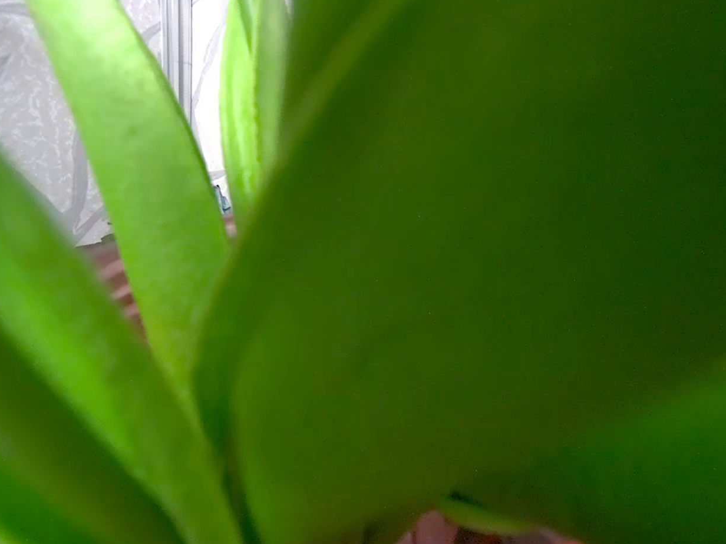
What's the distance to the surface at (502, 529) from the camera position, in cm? 6.0 centimetres.
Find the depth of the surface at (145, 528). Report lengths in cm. 5.0 centimetres.
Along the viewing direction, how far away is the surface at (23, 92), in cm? 46.1 centimetres.
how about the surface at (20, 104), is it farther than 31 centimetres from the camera Yes.
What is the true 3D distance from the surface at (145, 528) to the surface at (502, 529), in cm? 4.9 centimetres.
